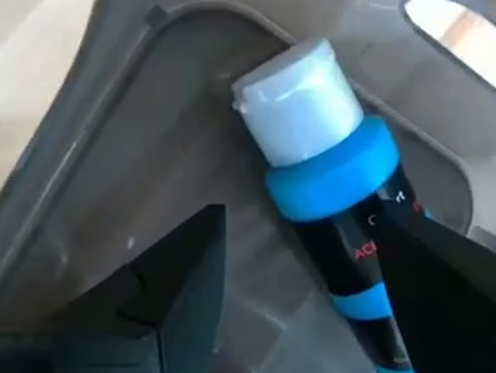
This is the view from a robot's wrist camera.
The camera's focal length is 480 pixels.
- Tearing strips off a print of this image starting at its top, which of the white cap at (299, 107) or the blue bottle at (337, 183) is torn away first?
- The white cap.
- With y pointing up, when moving the mouse from the white cap at (299, 107) to the blue bottle at (337, 183), is the vertical offset negative or positive?
- Negative.
- Suppose the image is mirrored across its horizontal midline. Is the blue bottle at (337, 183) then right or left of centre?
- Right.
